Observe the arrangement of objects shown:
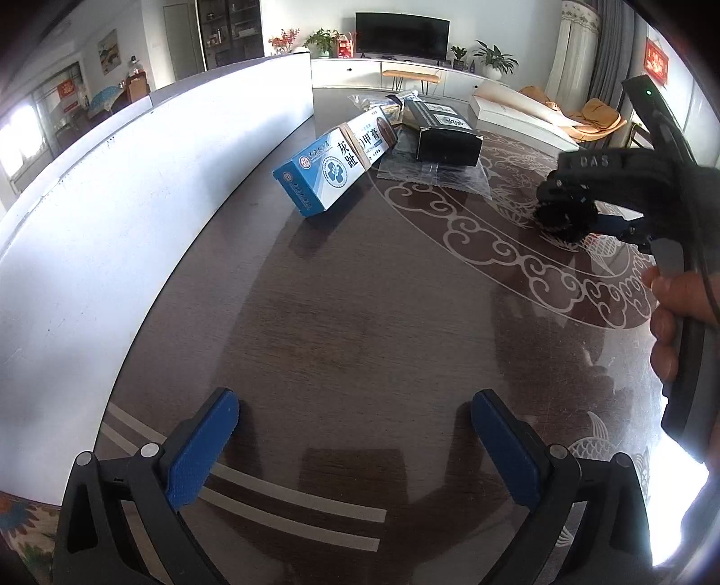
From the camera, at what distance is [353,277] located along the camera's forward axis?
0.153 m

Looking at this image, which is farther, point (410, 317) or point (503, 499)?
point (410, 317)

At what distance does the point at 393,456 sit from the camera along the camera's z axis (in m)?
0.103

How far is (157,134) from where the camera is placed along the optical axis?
104 millimetres

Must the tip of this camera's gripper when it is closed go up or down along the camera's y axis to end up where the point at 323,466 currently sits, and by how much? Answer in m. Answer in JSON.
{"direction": "down", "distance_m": 0.028}

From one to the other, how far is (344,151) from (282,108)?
0.473ft

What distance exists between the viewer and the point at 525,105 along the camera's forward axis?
0.343 meters

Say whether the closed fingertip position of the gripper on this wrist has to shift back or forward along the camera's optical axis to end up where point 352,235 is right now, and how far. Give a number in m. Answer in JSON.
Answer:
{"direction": "forward", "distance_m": 0.042}

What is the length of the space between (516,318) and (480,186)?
14.2cm

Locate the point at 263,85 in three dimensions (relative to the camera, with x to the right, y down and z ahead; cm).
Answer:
(-8.5, -21.3, 18.5)

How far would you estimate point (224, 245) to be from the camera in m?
0.170

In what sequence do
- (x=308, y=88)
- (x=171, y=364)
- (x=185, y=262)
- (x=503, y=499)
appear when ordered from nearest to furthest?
(x=503, y=499), (x=171, y=364), (x=185, y=262), (x=308, y=88)

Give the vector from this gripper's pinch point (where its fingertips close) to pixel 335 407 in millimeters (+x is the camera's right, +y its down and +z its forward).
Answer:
(-7, 6, -16)

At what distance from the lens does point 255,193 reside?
0.671 feet

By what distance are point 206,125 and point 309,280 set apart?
0.140 m

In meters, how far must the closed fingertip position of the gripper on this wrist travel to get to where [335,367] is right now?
0.014

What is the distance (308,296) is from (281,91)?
0.246m

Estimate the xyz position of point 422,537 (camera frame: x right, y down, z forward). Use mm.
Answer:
(28, 91, 82)

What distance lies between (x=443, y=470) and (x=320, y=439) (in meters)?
0.054

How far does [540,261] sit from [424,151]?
0.131 metres

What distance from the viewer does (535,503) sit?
0.049 m

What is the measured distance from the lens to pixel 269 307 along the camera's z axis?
14.3 cm

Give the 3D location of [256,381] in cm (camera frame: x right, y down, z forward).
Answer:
(-4.5, 3.2, 12.0)

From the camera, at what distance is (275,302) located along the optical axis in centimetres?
14.4

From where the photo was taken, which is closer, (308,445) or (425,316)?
(308,445)

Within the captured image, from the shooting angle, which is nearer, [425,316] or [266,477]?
[266,477]

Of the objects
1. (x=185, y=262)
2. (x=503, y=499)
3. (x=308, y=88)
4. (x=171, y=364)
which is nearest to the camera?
(x=503, y=499)
